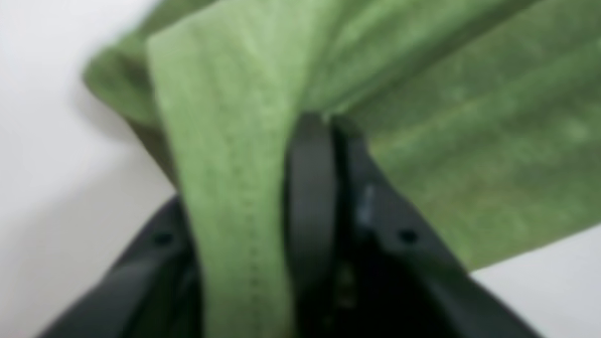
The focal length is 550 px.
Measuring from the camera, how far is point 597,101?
6.83 inches

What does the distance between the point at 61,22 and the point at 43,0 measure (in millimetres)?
18

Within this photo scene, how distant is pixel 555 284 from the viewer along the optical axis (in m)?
0.195

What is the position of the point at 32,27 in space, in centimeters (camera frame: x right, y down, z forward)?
(-14.2, -7.5, 28.9)

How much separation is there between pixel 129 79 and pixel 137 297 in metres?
0.200

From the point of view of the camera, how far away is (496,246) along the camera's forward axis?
0.186m

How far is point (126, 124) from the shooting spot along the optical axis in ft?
0.880

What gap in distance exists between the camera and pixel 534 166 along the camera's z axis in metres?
0.179

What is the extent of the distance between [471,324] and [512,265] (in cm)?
13.7

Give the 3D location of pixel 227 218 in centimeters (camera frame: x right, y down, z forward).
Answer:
(-1.3, 0.9, 9.3)

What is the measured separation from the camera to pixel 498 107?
178 mm

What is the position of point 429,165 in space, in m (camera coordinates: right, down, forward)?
(0.043, -0.001, 0.182)

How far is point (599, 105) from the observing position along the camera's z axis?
0.569 ft

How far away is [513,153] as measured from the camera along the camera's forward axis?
0.588ft

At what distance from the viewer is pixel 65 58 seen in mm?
281
